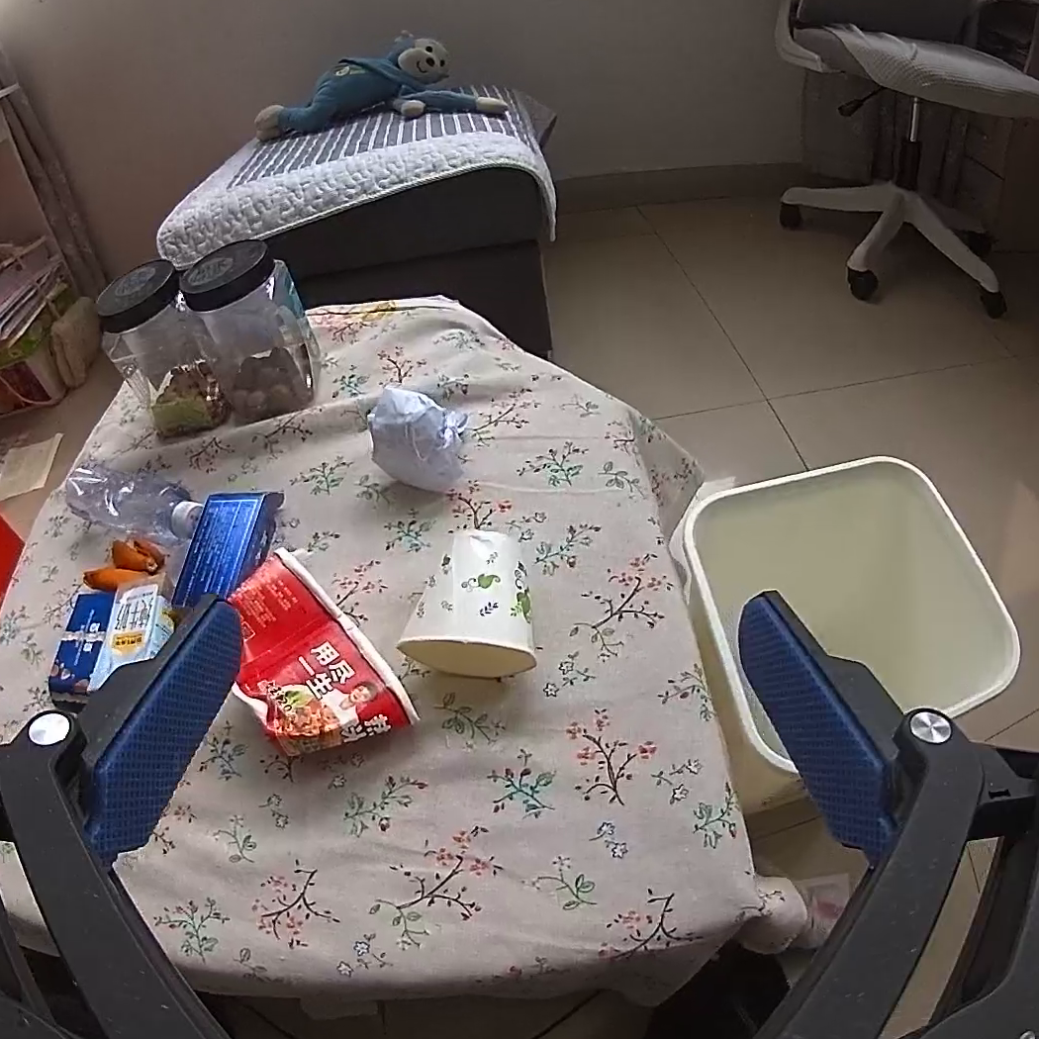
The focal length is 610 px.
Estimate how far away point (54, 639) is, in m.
0.412
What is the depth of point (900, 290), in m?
1.029
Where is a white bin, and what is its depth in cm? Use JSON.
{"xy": [865, 551], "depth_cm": 45.3}
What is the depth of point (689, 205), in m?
1.388
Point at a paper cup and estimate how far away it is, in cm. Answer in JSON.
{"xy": [469, 622], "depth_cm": 33.8}
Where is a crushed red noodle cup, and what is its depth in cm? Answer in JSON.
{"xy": [315, 681], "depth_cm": 33.6}
